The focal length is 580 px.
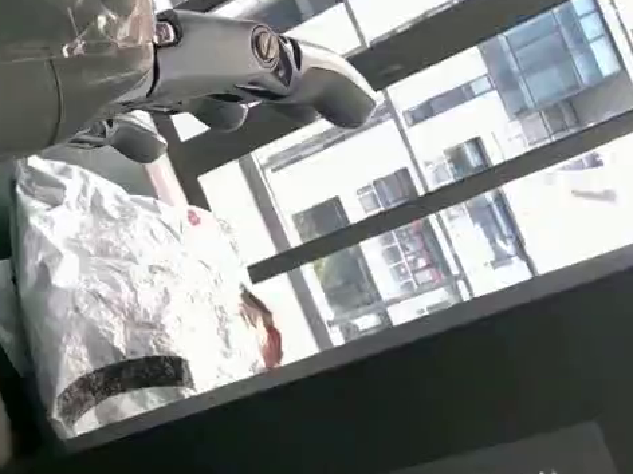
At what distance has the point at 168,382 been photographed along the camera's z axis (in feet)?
1.21

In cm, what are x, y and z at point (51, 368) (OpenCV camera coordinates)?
(-15.7, 7.9, 32.5)

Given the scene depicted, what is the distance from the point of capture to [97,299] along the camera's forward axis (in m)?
0.36

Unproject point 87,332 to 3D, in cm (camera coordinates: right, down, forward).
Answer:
(-14.3, 6.0, 34.7)

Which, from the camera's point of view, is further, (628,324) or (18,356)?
(18,356)

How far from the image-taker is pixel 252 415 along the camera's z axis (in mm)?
240

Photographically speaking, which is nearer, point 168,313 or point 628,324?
point 628,324

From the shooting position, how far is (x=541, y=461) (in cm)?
22.5

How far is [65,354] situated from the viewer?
13.04 inches

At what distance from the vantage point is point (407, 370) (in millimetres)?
230

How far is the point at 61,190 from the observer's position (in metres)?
0.39

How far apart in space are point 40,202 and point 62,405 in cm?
14.0

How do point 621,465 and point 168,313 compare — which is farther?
point 168,313

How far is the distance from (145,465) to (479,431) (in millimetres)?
141

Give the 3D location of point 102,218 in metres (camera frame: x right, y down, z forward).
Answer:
(-0.158, -0.014, 0.412)

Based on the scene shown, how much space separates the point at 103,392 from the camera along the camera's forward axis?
0.34 m

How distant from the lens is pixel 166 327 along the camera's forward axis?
15.48 inches

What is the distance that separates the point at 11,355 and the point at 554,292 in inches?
11.77

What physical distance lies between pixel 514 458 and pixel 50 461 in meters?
0.20

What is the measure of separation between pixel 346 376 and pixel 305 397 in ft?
0.06

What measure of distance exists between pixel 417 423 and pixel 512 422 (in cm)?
3.4
